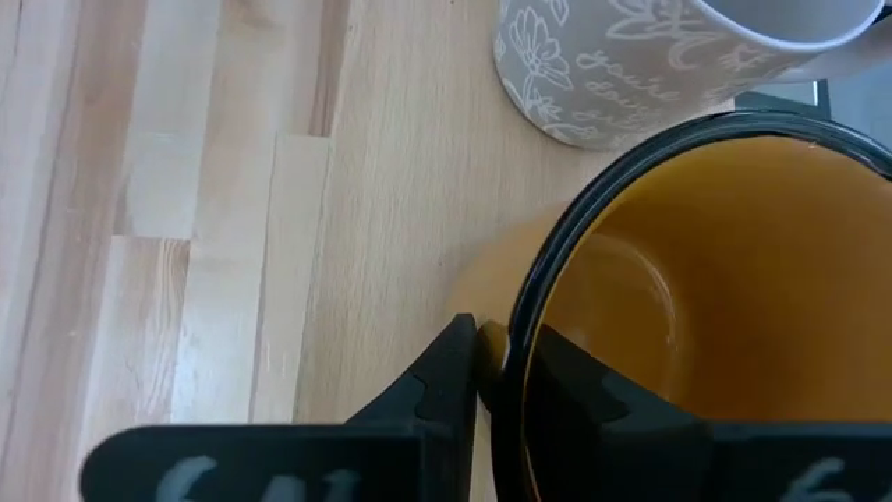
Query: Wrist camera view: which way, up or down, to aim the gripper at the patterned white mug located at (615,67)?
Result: Per the wrist feed, pointing the jaws at the patterned white mug located at (615,67) needs a move up.
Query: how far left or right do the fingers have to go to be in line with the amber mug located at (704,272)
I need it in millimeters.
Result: The off-center distance of the amber mug located at (704,272) from the gripper centerline is 76 mm to the right.
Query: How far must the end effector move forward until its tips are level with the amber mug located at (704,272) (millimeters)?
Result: In the pointing direction, the distance still to close between the jaws and the amber mug located at (704,272) is 44 mm.
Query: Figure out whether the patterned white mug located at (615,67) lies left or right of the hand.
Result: With respect to the fingers, the patterned white mug located at (615,67) is located on the right.
